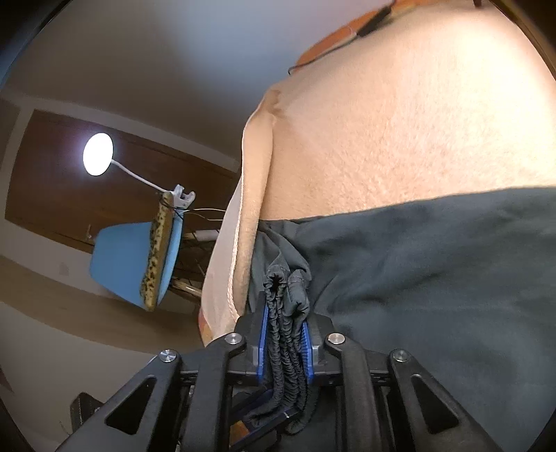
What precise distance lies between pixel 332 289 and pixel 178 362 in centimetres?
9.3

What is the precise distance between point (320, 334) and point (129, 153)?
1.532 meters

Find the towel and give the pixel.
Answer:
(399, 122)

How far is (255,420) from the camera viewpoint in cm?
7.6

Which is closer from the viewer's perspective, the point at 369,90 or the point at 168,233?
the point at 369,90

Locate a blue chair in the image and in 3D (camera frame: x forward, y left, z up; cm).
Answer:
(125, 257), at (77.6, 69.4, -8.9)

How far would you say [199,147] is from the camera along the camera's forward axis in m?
1.339

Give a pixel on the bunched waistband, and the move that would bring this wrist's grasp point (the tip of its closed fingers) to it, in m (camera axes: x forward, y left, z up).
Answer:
(283, 334), offset (-0.029, -0.001, -0.012)

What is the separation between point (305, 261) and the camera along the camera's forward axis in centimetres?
14.0

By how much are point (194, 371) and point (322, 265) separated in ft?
0.318

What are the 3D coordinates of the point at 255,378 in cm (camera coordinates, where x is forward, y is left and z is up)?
(6.3, 0.8, -4.9)

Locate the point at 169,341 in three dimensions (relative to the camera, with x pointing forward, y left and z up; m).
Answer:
(1.153, 0.728, -0.688)

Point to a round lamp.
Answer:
(98, 154)

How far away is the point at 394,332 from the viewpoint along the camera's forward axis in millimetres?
83

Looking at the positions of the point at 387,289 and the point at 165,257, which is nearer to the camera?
the point at 387,289

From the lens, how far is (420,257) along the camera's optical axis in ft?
0.260

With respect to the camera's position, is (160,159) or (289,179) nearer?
(289,179)

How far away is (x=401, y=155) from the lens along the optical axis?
0.115 meters

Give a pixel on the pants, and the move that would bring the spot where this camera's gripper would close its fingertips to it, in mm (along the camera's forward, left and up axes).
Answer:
(434,261), offset (-56, -66, 26)

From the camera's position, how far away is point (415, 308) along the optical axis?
7.8 cm

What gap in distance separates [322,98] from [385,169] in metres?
0.149

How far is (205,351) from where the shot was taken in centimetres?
6.9
